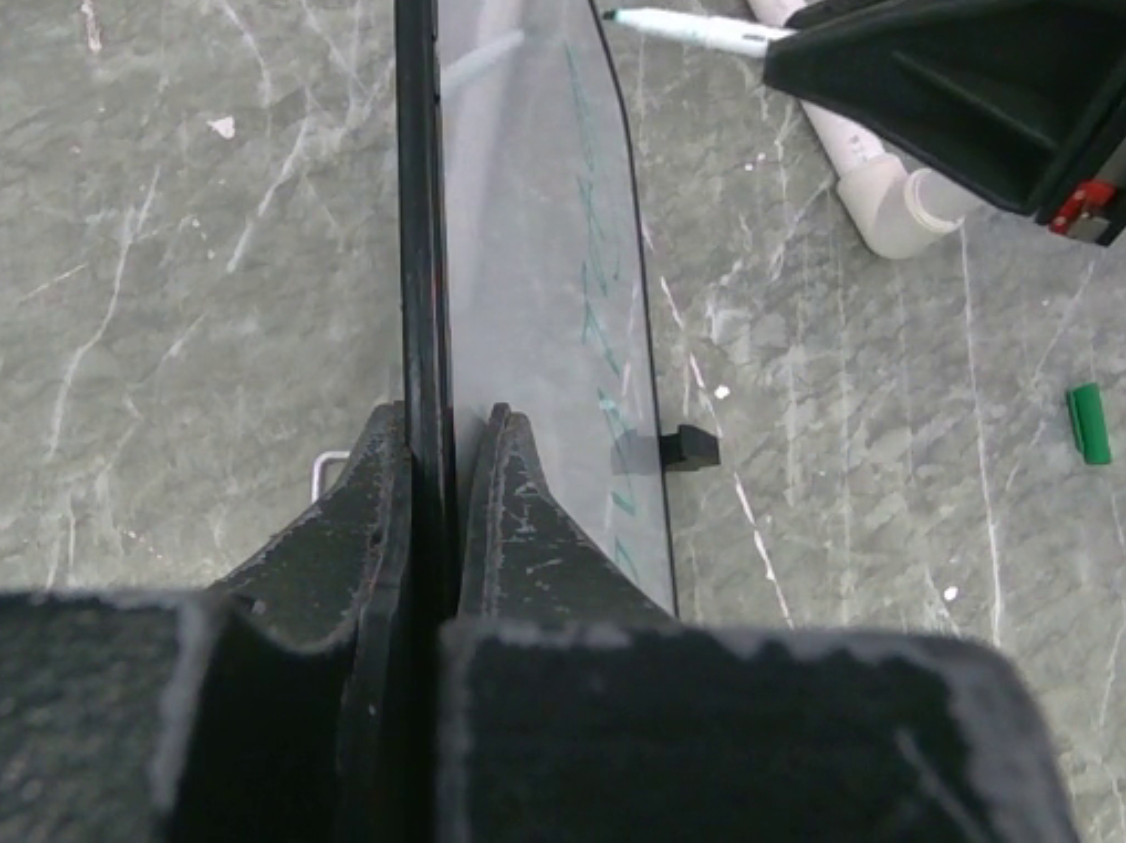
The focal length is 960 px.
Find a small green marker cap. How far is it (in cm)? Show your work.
Pixel: (1082, 399)
Opposite edges: (1081, 386), (1095, 462)
Size in pixels = sqrt((1095 - 1081)^2 + (462 - 386)^2) = 77 px
True size ≈ 3.9 cm
Distance from the camera = focal length * true size / size in pixels = 960 * 3.9 / 77 = 48.6 cm
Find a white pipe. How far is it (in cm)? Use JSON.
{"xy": [894, 202], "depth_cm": 45.7}
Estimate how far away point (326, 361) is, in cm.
41.0
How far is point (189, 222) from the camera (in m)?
0.41
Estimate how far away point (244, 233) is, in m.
0.42
